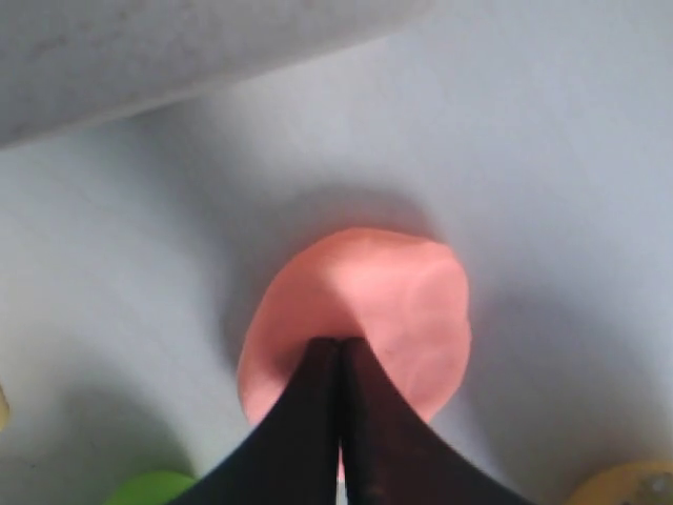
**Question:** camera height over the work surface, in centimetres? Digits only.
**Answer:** 11.4

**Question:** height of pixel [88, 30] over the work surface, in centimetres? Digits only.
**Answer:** 6.0

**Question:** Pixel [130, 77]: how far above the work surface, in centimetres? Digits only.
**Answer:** 6.0

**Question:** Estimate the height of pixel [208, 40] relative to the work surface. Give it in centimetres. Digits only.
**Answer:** 6.0

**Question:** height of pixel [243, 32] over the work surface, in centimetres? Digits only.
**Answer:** 6.0

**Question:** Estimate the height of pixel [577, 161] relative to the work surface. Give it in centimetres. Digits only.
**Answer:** 0.0

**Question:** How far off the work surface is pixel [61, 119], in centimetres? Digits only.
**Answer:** 6.0

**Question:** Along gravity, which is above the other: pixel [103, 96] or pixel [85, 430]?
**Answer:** pixel [103, 96]

